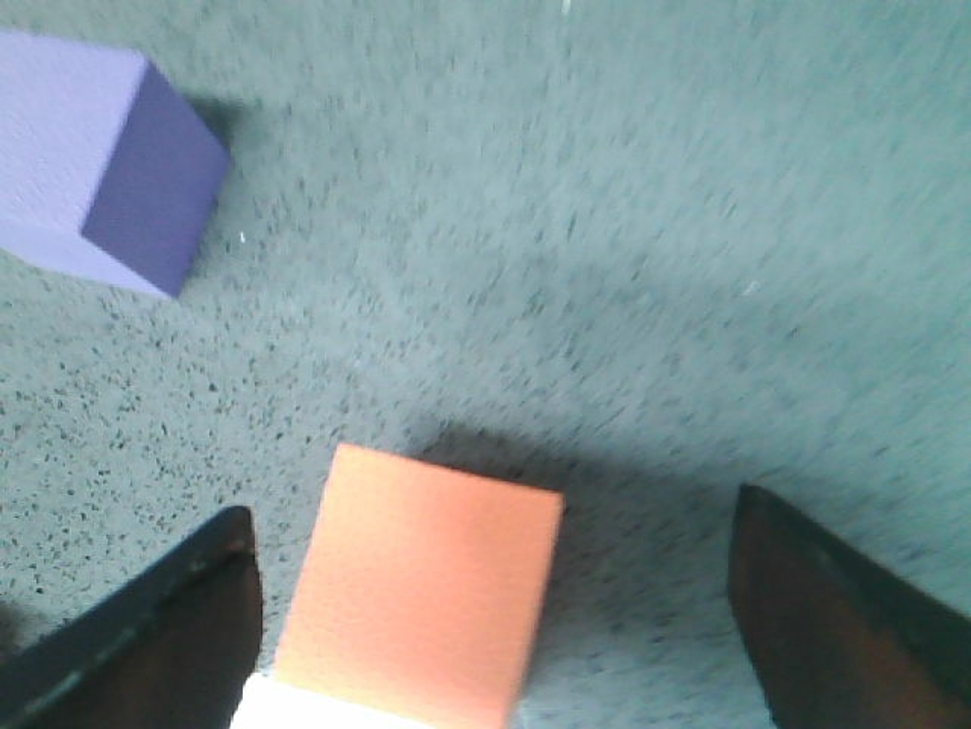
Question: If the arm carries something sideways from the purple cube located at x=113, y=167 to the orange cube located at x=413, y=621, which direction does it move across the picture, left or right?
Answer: right

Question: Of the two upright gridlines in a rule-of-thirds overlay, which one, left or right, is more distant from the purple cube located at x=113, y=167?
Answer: right

